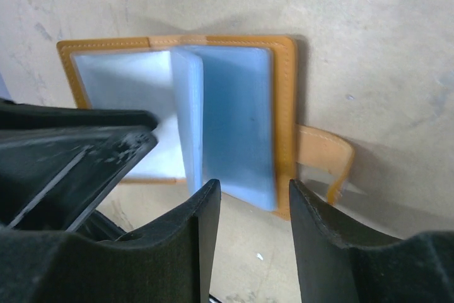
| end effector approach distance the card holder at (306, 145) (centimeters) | 1.1 |
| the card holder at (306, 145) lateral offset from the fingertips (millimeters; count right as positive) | +27 |
